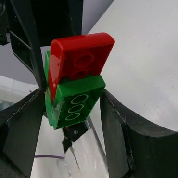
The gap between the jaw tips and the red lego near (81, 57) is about 4.8 centimetres.
